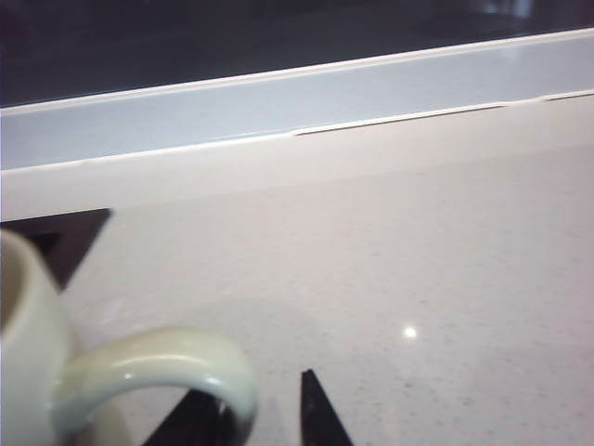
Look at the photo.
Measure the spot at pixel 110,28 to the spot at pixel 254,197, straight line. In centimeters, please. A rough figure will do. 20 centimeters
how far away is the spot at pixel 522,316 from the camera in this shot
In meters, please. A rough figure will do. 0.18 meters
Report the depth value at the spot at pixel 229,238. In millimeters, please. 260 millimeters
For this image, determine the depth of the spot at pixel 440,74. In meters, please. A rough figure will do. 0.37 meters
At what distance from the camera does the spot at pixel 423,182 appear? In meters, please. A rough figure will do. 0.29 meters
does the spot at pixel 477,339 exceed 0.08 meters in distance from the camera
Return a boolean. true
